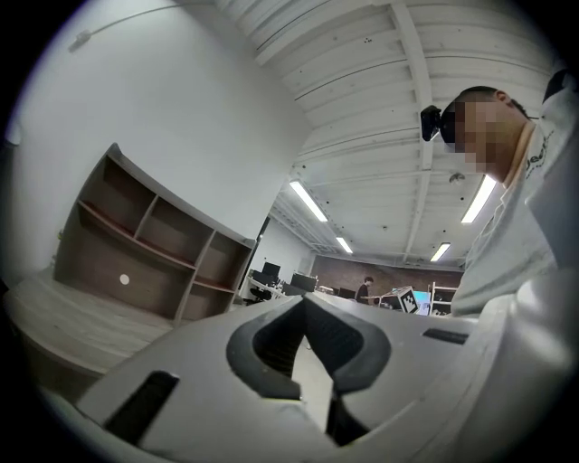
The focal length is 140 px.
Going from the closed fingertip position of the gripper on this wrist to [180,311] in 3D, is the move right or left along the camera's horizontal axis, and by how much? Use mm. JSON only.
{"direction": "left", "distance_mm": 526}

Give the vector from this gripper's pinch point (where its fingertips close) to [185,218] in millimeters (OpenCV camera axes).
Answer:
(-566, -113, 488)

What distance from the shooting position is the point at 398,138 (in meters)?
1.143

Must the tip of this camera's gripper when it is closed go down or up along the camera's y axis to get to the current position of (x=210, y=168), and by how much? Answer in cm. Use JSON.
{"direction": "up", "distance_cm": 40.7}

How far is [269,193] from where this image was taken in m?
1.035

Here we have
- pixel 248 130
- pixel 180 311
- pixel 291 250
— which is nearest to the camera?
pixel 180 311

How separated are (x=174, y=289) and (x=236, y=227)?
0.513 m

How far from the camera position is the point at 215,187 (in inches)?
28.28

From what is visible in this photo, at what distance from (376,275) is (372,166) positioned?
441.5 centimetres

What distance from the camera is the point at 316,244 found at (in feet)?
17.044

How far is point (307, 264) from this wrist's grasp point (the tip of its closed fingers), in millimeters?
5831

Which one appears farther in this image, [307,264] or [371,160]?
[307,264]

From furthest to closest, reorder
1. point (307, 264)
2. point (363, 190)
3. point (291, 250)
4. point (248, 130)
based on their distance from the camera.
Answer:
point (307, 264)
point (291, 250)
point (363, 190)
point (248, 130)

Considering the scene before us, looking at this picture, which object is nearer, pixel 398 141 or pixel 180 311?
pixel 180 311

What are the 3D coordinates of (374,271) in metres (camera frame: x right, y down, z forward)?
(3.109, 1.611, 4.666)

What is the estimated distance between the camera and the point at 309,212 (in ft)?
11.573

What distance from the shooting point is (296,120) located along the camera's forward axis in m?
1.208

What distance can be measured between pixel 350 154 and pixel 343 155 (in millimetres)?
105

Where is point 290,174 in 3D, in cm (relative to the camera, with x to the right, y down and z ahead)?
(-3.7, -103.3, 241.5)

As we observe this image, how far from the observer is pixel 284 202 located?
3339 mm

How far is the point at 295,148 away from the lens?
1230 mm

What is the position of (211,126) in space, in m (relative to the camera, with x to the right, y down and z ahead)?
(-0.494, -0.629, 0.635)

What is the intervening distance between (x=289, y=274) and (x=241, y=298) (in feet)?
7.419

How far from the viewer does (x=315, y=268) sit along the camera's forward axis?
597.8cm

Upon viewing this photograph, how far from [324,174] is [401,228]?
217.0 centimetres

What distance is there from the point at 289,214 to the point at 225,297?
126.75 inches

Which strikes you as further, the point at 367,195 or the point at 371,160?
the point at 367,195
